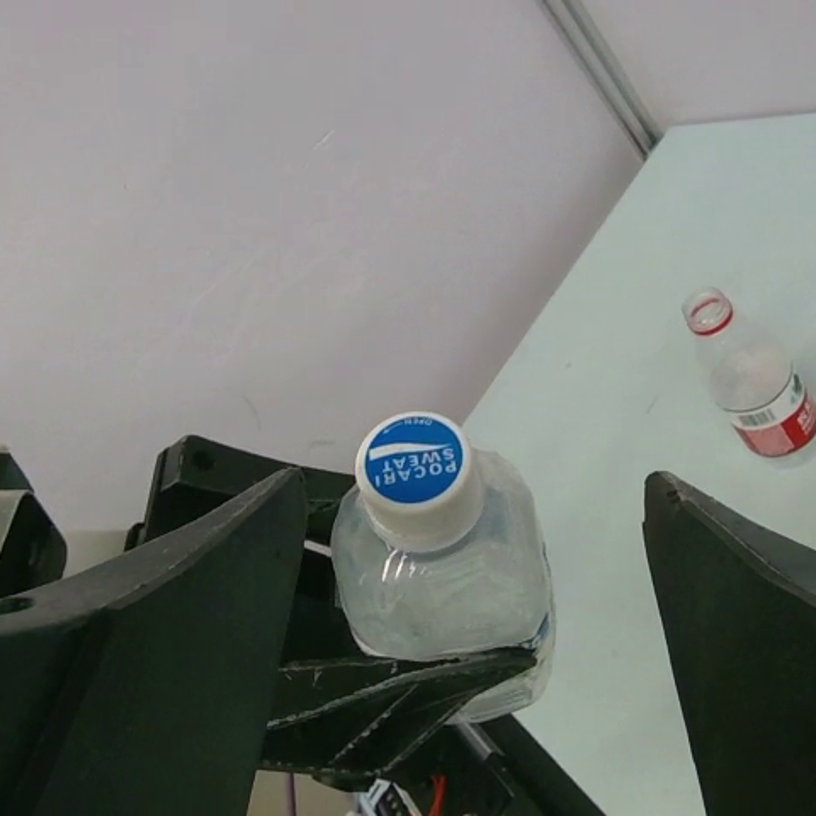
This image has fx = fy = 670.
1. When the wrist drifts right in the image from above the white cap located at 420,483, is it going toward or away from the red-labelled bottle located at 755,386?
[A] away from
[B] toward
[B]
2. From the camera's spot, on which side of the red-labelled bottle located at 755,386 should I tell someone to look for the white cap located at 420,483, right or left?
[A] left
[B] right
[A]
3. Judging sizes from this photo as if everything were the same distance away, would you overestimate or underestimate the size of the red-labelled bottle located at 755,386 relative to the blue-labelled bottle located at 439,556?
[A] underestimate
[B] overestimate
[A]
